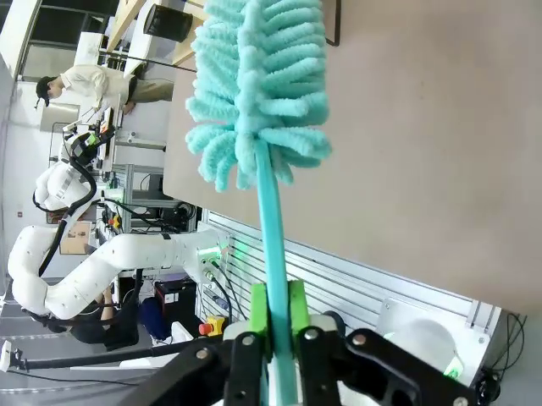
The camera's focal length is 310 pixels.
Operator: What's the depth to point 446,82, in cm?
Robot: 34.9 centimetres.
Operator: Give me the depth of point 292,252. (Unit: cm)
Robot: About 79.8 centimetres from the camera.
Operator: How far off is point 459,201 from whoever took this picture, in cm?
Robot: I'd say 34.2 centimetres.
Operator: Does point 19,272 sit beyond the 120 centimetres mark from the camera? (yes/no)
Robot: No
